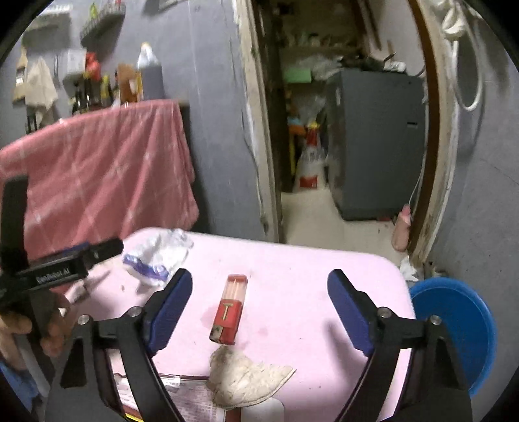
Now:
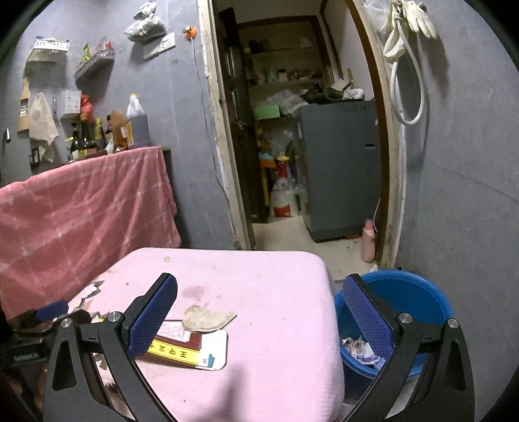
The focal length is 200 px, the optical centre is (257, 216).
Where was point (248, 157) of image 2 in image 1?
[276, 120]
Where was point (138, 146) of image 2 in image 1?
[149, 99]
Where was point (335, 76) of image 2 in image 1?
[372, 46]
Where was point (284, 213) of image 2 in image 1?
[310, 184]
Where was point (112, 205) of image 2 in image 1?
[110, 173]
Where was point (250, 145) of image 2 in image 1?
[279, 108]
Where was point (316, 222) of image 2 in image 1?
[349, 200]
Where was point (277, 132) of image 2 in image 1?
[306, 99]
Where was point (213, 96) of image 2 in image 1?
[244, 46]
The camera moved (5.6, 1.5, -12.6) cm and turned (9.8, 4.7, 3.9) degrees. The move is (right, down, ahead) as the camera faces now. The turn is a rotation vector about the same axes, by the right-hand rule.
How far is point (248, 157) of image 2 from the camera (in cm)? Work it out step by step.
In image 1: (276, 120)
Lens distortion: too large to triangulate
Estimated depth ≈ 152.2 cm
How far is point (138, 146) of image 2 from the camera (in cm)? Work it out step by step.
In image 1: (149, 99)
Lens distortion: too large to triangulate
Estimated depth ≈ 59.8 cm
